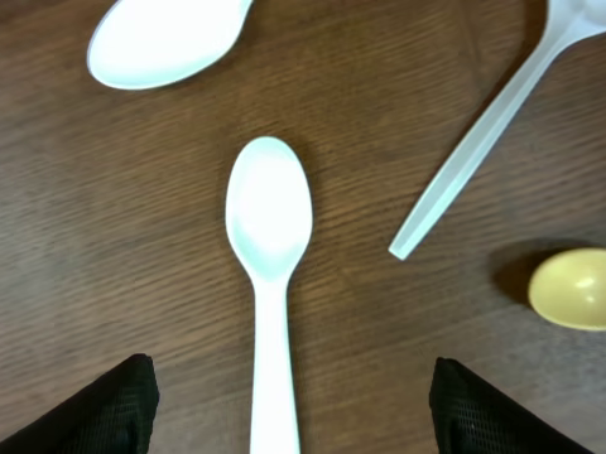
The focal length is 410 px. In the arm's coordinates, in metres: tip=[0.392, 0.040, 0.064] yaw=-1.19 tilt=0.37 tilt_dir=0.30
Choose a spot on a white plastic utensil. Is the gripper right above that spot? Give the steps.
White plastic utensil: at (576, 29)
Where the gripper would land: (288, 302)
Offset right in the picture ~ 0.109 m
Offset up in the picture ~ 0.106 m
Picture right, in the arm's axes = (cos(yaw), sin(yaw)) = (cos(-1.19), sin(-1.19)) = (0.372, -0.928)
Picture up, in the arm's axes = (-sin(yaw), cos(yaw)) = (0.928, 0.372)
Move = offset right * picture right + offset up * picture up = 0.109 * (0.372, -0.928) + 0.106 * (0.928, 0.372) = (0.139, -0.062) m
Goal = tip + move = (0.392, 0.040) + (0.139, -0.062) = (0.531, -0.022) m
Length of the move = sqrt(0.139**2 + (-0.062)**2) = 0.152 m
Lined up (within 0.02 m)? 0.152 >= 0.02, so no
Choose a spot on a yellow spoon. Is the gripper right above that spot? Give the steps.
Yellow spoon: at (595, 291)
Where the gripper would land: (288, 302)
Offset right in the picture ~ 0.120 m
Offset up in the picture ~ 0.006 m
Picture right, in the arm's axes = (cos(yaw), sin(yaw)) = (cos(-1.19), sin(-1.19)) = (0.372, -0.928)
Picture up, in the arm's axes = (-sin(yaw), cos(yaw)) = (0.928, 0.372)
Move = offset right * picture right + offset up * picture up = 0.120 * (0.372, -0.928) + 0.006 * (0.928, 0.372) = (0.050, -0.109) m
Goal = tip + move = (0.392, 0.040) + (0.050, -0.109) = (0.442, -0.069) m
Length of the move = sqrt(0.050**2 + (-0.109)**2) = 0.120 m
Lined up (within 0.02 m)? 0.120 >= 0.02, so no
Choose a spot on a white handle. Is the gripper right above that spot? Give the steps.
White handle: at (461, 165)
Where the gripper would land: (288, 302)
Offset right in the picture ~ 0.069 m
Offset up in the picture ~ 0.055 m
Picture right, in the arm's axes = (cos(yaw), sin(yaw)) = (cos(-1.19), sin(-1.19)) = (0.372, -0.928)
Picture up, in the arm's axes = (-sin(yaw), cos(yaw)) = (0.928, 0.372)
Move = offset right * picture right + offset up * picture up = 0.069 * (0.372, -0.928) + 0.055 * (0.928, 0.372) = (0.077, -0.044) m
Goal = tip + move = (0.392, 0.040) + (0.077, -0.044) = (0.469, -0.004) m
Length of the move = sqrt(0.077**2 + (-0.044)**2) = 0.089 m
Lined up (within 0.02 m)? 0.089 >= 0.02, so no
